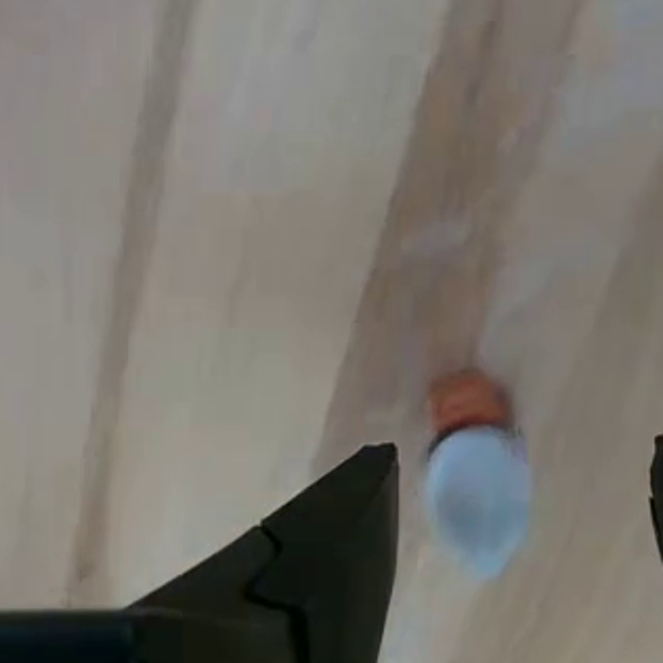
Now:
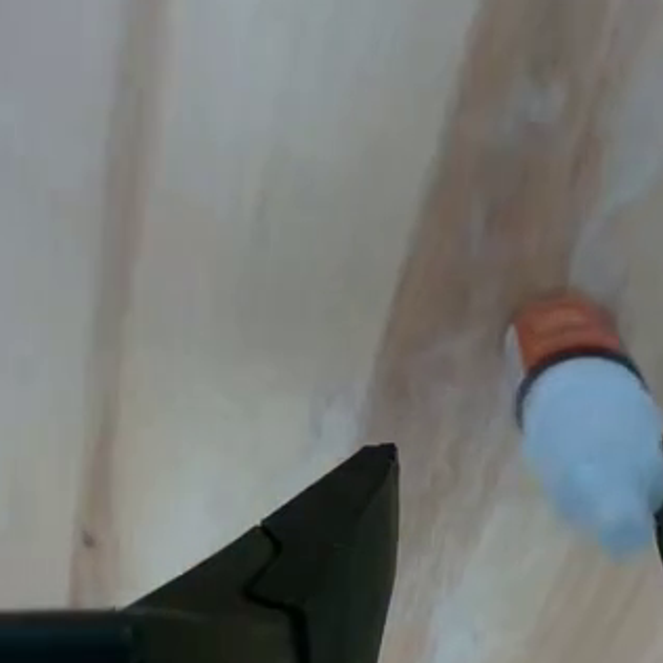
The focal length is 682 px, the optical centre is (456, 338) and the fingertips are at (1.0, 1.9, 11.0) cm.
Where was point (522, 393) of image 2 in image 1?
[433, 453]
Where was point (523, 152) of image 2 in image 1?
[440, 265]
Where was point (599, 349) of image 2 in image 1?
[493, 419]
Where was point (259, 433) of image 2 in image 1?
[231, 470]
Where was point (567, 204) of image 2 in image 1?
[473, 304]
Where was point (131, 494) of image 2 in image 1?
[122, 520]
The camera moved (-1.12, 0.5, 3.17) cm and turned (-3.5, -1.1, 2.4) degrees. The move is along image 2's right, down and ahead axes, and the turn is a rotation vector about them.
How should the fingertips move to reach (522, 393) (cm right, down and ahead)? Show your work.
In image 1: (433, 453)
Lens distortion: small
Without the rotation = (433, 453) rotated by (3.5, 1.1, -2.4) degrees = (450, 411)
Parallax in x = 450 - 522 = -72 px
Pixels from centre = 450 - 456 = -6 px
Depth = (focal length * move right - pixels from centre * move ahead) / parallax = (682 * (-1.12) - (-6) * 3.17) / (-72) = (-763.84 - (-19.02)) / (-72) = -744.82 / (-72) = 10.3 cm
Right of the camera = (x - centre x) * depth / focal length = (522 - 456) * 10.3 / 682 = 1.0 cm
Down from the camera = (y - centre y) * depth / focal length = (393 - 338) * 10.3 / 682 = 0.8 cm
From the fingertips = (right, down, depth) - fingertips = (1.0, 0.8, 10.3) - (1.0, 1.9, 11.0) = (0.0, -1.1, -0.7) cm
Between the fingers? maybe
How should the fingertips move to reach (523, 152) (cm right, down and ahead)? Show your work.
In image 1: (440, 265)
Lens distortion: small
Without the rotation = (440, 265) rotated by (3.5, 1.1, -2.4) degrees = (449, 223)
Parallax in x = 449 - 523 = -74 px
Pixels from centre = 449 - 456 = -7 px
Depth = (focal length * move right - pixels from centre * move ahead) / parallax = (682 * (-1.12) - (-7) * 3.17) / (-74) = (-763.84 - (-22.19)) / (-74) = -741.65 / (-74) = 10.0 cm
Right of the camera = (x - centre x) * depth / focal length = (523 - 456) * 10.0 / 682 = 1.0 cm
Down from the camera = (y - centre y) * depth / focal length = (152 - 338) * 10.0 / 682 = -2.7 cm
From the fingertips = (right, down, depth) - fingertips = (1.0, -2.7, 10.0) - (1.0, 1.9, 11.0) = (0.0, -4.6, -1.0) cm
Between the fingers? no
